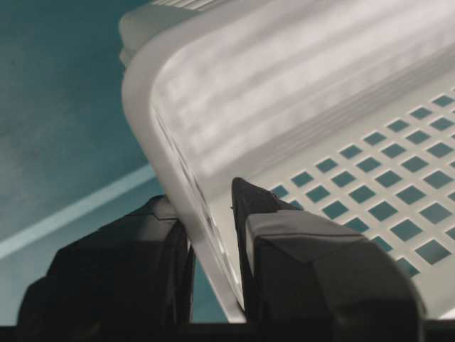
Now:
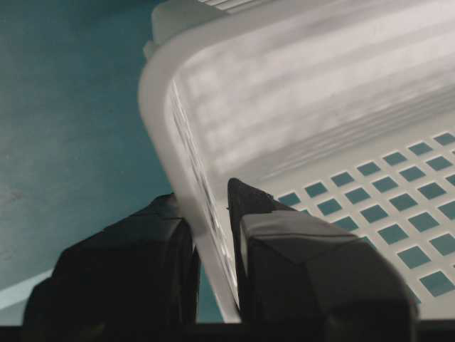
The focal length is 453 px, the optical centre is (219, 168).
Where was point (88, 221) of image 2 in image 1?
[80, 173]
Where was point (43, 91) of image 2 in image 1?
[42, 82]
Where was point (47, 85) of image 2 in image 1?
[45, 78]
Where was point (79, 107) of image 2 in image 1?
[67, 92]
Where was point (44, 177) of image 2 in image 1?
[47, 142]
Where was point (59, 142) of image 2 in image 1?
[55, 116]
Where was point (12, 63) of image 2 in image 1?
[21, 65]
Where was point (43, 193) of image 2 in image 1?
[48, 153]
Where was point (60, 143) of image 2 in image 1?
[56, 117]
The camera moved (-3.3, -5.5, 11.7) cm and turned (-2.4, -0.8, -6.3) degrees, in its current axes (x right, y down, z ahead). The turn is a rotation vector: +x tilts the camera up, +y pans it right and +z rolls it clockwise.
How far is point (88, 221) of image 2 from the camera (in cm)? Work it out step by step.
Match in image 1: (80, 173)
Lens distortion: small
Without the rotation = (80, 173) rotated by (2.4, 0.8, 6.3) degrees = (88, 139)
Parallax in y = 139 - 221 = -82 px
Pixels from centre = 139 - 168 = -29 px
Depth = (focal length · move down - pixels from centre · move ahead) / parallax = (453 · (-5.5) - (-29) · 11.7) / (-82) = (-2491.5 - (-339.3)) / (-82) = -2152.2 / (-82) = 26.2 cm
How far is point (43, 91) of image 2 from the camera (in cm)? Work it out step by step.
Match in image 1: (42, 82)
Lens distortion: small
Without the rotation = (42, 82) rotated by (2.4, 0.8, 6.3) degrees = (59, 44)
Parallax in y = 44 - 91 = -47 px
Pixels from centre = 44 - 168 = -124 px
Depth = (focal length · move down - pixels from centre · move ahead) / parallax = (453 · (-5.5) - (-124) · 11.7) / (-47) = (-2491.5 - (-1450.8)) / (-47) = -1040.7 / (-47) = 22.1 cm
